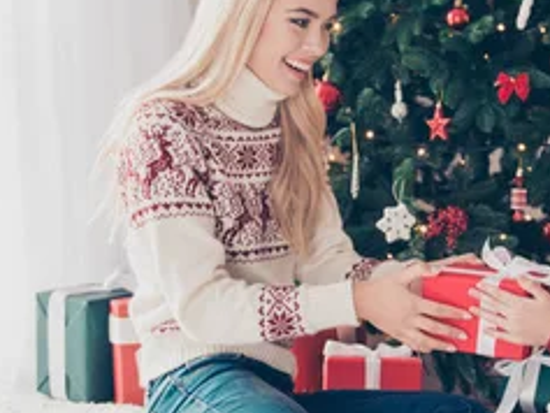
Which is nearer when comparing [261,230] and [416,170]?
[261,230]

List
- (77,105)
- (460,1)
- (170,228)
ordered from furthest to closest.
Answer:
(77,105), (460,1), (170,228)

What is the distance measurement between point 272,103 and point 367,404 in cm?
52

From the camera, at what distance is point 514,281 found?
1.59 metres

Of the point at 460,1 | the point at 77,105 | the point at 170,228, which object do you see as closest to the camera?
the point at 170,228

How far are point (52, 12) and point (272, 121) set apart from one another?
1.09 meters

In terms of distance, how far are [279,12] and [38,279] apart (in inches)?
49.8

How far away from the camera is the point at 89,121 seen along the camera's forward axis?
2828 mm

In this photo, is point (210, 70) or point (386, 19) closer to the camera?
point (210, 70)

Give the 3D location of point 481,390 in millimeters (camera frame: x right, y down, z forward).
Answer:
(444, 397, 2317)

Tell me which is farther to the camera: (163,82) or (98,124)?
(98,124)

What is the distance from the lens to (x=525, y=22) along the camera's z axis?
217 centimetres

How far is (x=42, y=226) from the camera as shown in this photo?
275cm

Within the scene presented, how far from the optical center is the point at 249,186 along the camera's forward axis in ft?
5.90

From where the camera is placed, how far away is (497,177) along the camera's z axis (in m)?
2.29

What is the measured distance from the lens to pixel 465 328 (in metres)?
1.65

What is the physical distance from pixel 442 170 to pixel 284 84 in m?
0.68

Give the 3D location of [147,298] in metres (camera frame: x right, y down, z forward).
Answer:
(-0.20, 0.15, 1.77)

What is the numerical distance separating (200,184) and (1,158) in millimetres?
1163

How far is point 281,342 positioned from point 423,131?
0.73 m

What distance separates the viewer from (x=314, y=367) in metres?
2.34

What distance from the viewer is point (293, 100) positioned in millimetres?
1864

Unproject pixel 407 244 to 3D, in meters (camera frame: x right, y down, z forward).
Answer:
(0.28, 0.08, 2.34)
